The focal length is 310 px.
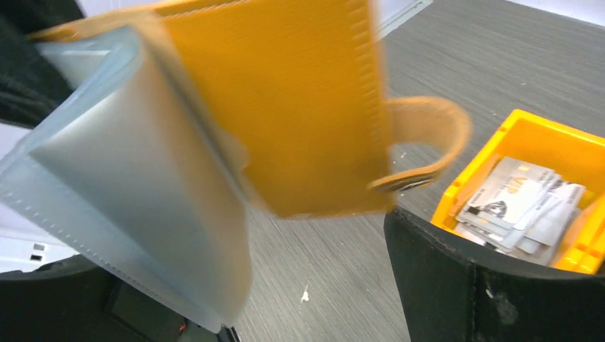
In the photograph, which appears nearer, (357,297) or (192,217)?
(192,217)

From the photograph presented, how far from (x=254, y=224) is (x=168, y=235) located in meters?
0.39

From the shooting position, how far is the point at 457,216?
367 mm

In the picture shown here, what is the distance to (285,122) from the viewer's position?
0.11m

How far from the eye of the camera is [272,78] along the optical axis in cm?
9.5

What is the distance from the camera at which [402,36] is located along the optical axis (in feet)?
2.00

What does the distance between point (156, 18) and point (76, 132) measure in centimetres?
4.0

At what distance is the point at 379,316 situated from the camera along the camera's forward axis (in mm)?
353

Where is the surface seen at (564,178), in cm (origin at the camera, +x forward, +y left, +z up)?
(34.9, -30.5, -0.4)

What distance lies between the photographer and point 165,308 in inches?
4.06

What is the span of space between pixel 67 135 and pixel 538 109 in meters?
0.54

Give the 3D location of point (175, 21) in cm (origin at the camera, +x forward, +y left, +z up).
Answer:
(8.6, 3.5, 4.4)

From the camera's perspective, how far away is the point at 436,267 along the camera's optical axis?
0.09 m

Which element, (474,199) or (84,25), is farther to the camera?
(474,199)

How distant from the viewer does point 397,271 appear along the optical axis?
0.13 metres

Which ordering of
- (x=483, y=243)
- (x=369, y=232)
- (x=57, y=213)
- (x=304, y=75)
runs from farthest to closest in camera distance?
(x=369, y=232), (x=483, y=243), (x=304, y=75), (x=57, y=213)

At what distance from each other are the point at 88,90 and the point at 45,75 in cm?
5.1

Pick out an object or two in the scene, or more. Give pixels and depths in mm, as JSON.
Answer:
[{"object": "orange bin", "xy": [543, 139], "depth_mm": 341}]
